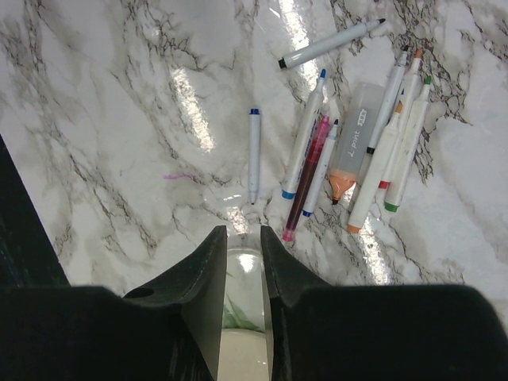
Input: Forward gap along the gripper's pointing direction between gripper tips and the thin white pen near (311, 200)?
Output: Approximately 9.0 cm.
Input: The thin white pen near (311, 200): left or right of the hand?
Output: Looks like right.
